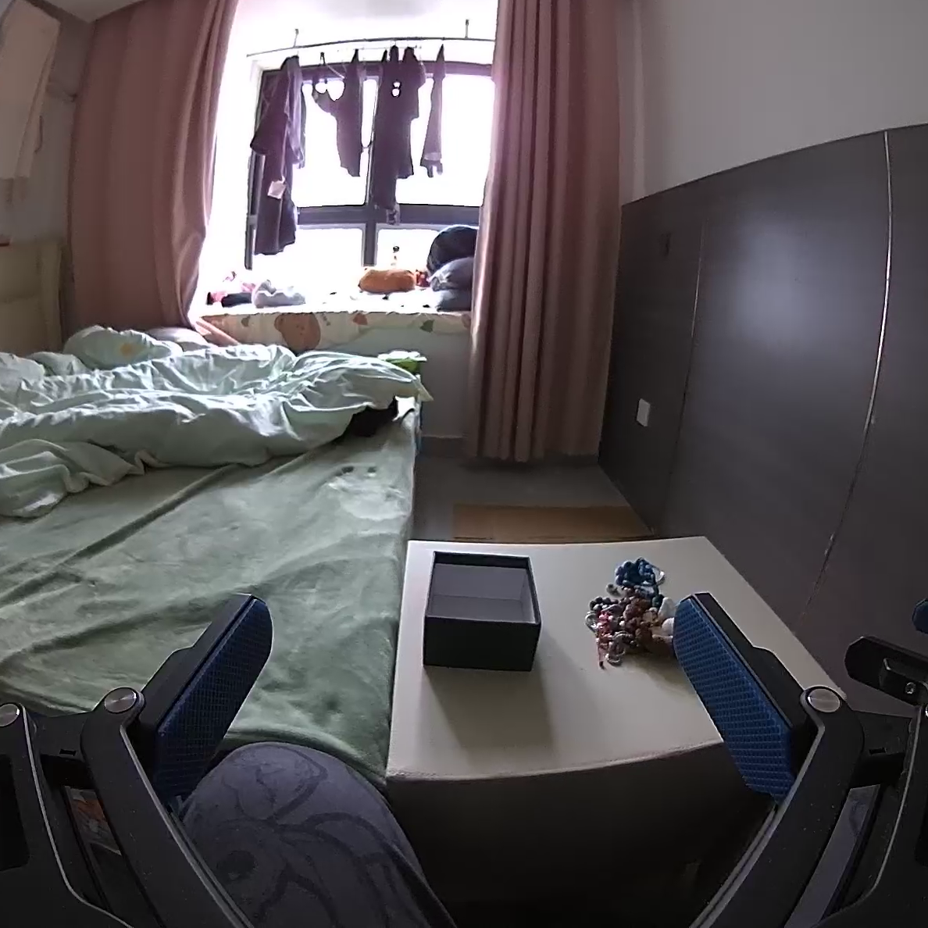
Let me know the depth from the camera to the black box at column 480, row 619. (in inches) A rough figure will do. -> The depth is 16 inches.
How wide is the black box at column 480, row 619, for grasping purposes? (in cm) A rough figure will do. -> I'd say 11 centimeters.
